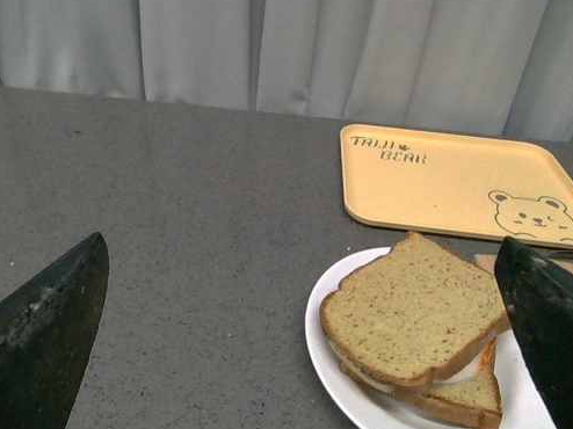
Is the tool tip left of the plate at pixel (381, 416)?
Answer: yes
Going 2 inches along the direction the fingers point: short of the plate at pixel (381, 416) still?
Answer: yes
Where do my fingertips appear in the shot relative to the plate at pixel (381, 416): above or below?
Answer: above
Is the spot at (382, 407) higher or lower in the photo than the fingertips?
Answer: lower
